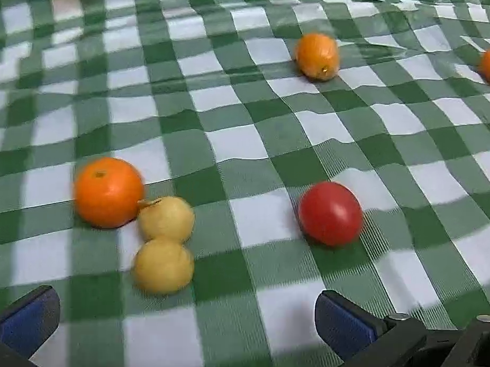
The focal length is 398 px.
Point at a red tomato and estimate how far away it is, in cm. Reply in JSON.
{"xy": [330, 213], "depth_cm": 17.9}
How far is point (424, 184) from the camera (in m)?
0.206
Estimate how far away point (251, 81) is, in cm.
29.4
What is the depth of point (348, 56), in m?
0.307
